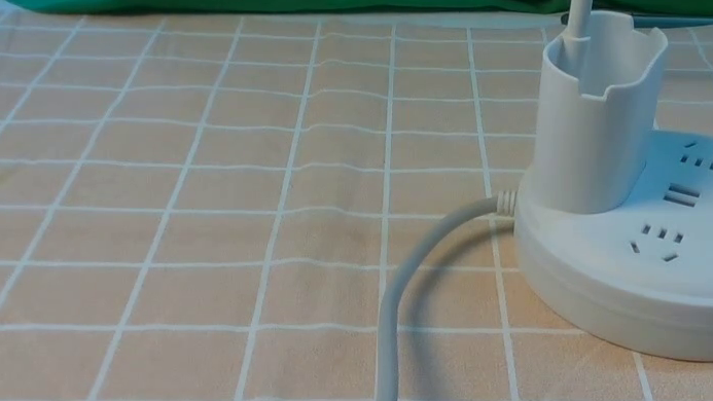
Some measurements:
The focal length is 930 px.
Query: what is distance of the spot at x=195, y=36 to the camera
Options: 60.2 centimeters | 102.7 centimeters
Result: 60.2 centimeters
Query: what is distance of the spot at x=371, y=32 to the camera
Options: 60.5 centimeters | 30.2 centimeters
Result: 60.5 centimeters
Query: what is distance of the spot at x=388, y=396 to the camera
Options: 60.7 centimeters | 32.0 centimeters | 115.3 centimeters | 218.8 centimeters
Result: 32.0 centimeters
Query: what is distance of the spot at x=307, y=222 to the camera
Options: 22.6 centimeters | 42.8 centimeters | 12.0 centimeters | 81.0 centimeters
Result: 42.8 centimeters
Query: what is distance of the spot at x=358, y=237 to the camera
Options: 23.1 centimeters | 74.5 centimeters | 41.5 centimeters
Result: 41.5 centimeters
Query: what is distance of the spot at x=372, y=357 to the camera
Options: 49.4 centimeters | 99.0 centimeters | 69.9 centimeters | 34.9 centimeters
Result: 34.9 centimeters
